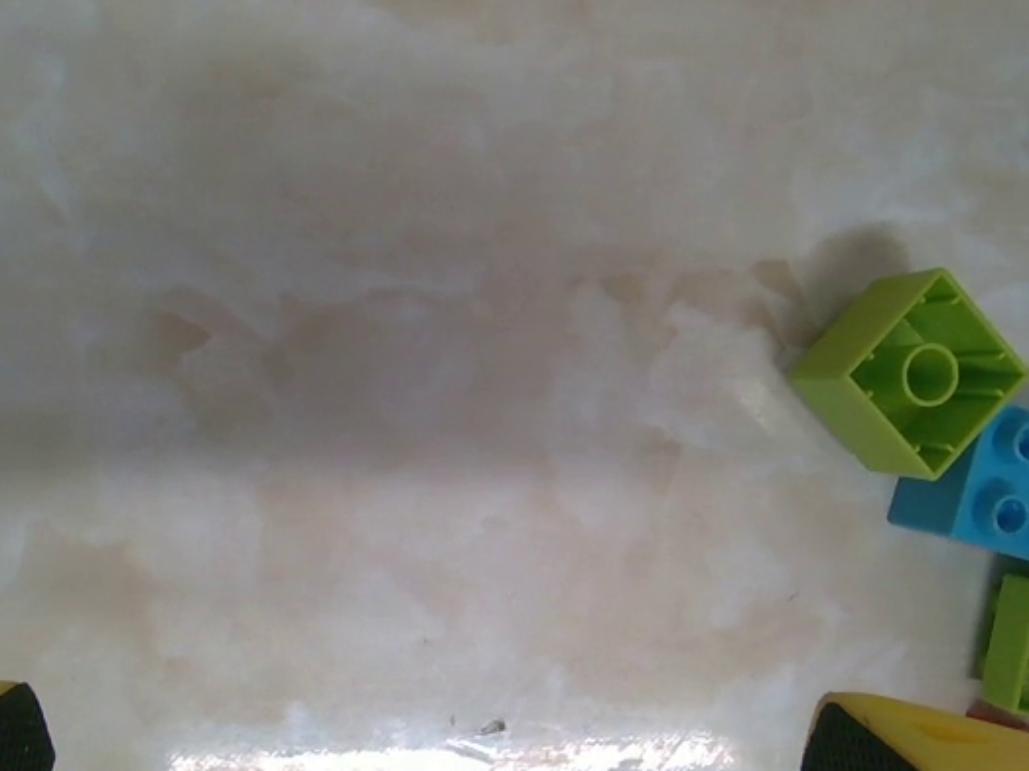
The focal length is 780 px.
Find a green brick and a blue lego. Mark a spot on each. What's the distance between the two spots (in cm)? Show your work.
Green brick: at (909, 373), depth ~ 16.8 cm
Blue lego: at (996, 501), depth ~ 16.2 cm
Difference across the image ~ 3.1 cm
Depth difference = 16.8 - 16.2 = 0.6 cm
Distance = sqrt(difference across the image**2 + depth difference**2) = sqrt(3.1**2 + 0.6**2) = 3.2 cm
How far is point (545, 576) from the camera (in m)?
0.174
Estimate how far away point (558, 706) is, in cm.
17.6
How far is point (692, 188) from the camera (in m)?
0.172
